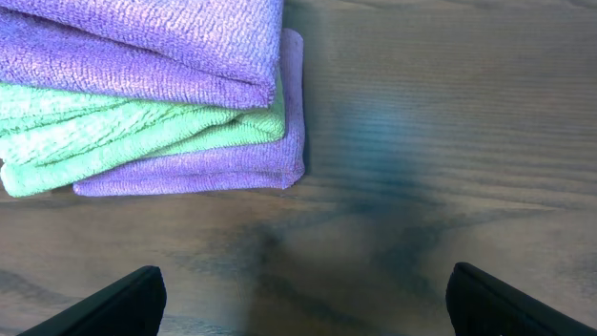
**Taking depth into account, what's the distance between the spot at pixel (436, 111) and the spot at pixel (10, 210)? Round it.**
11 inches.

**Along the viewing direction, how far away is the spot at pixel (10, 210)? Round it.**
8 inches.

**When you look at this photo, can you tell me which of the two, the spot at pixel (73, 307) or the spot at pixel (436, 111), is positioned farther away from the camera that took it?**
The spot at pixel (436, 111).

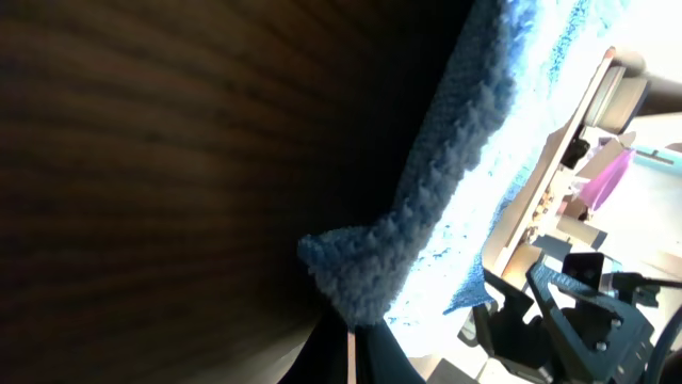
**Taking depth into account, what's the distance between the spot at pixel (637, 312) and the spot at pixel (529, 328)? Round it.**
4 inches.

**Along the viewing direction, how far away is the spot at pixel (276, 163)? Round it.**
2 inches.

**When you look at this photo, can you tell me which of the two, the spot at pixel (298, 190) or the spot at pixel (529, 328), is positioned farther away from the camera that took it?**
The spot at pixel (529, 328).

